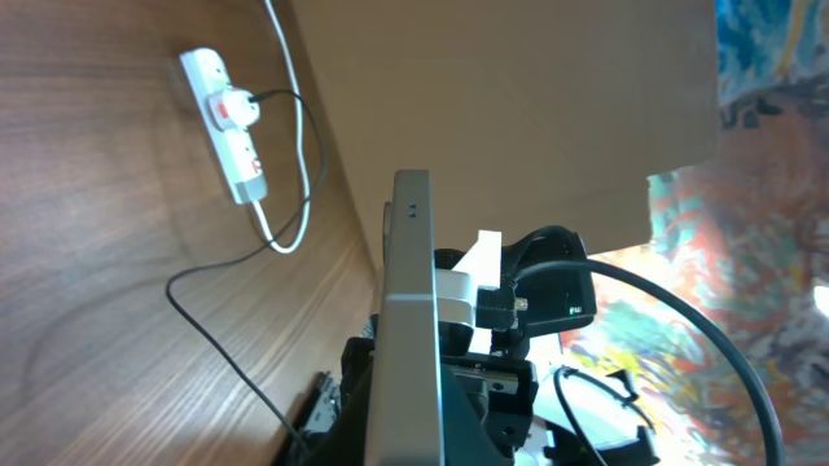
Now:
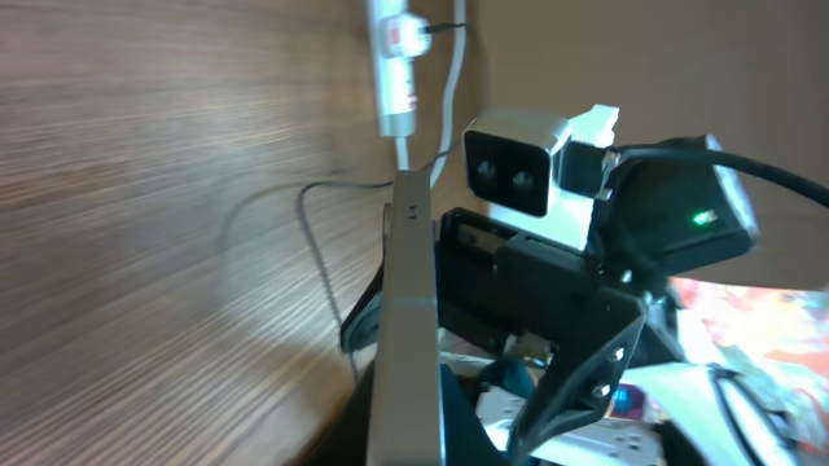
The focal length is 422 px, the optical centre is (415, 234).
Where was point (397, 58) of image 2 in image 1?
[230, 131]
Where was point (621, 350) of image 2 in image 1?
moved
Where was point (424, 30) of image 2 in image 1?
[251, 100]
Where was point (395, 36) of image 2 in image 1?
[223, 111]
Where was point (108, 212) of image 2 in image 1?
out of view
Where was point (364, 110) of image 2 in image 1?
[209, 186]
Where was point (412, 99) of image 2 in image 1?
[257, 163]
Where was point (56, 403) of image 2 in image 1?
out of view
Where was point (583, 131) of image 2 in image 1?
moved
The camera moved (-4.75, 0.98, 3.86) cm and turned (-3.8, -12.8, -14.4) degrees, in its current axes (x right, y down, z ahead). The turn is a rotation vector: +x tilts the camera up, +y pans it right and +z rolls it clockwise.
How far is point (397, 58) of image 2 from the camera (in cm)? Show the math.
Match in image 1: (230, 131)
Lens distortion: small
With the camera's turn undone = (230, 131) rotated by (3.8, 12.8, 14.4) degrees = (363, 78)
Disparity in x = 363 − 397 = -34 px
Pixels from centre = 363 − 415 = -52 px
Depth = (focal length × move right − pixels from centre × move ahead) / disparity = (422 × (-4.75) − (-52) × 3.86) / (-34) = (-2004.5 − (-200.72)) / (-34) = -1803.78 / (-34) = 53.1 cm
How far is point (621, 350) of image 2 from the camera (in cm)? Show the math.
Match in image 1: it moved, so can't triangulate
Estimated depth ≈ 17.2 cm
